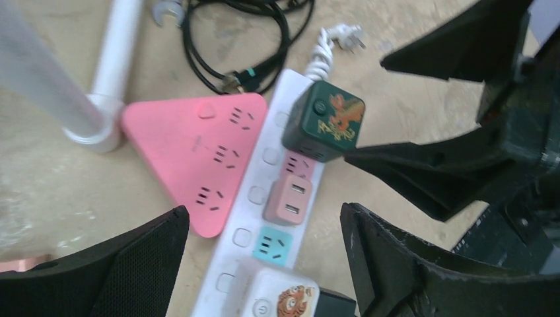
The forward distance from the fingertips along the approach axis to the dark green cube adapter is 105 mm.
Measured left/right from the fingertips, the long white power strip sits 35 mm left.
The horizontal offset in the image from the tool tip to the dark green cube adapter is 42 mm right.
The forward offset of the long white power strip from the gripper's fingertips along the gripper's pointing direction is 36 mm.
